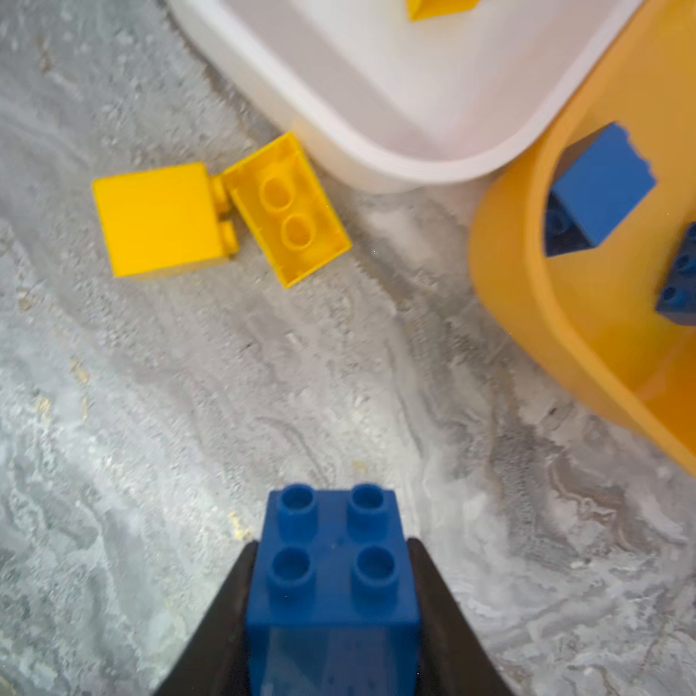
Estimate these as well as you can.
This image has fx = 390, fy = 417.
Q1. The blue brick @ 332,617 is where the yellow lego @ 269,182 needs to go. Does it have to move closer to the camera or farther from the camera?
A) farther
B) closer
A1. B

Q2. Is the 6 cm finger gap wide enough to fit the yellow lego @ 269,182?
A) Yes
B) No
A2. A

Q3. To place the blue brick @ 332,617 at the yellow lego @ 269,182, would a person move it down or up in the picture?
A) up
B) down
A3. A

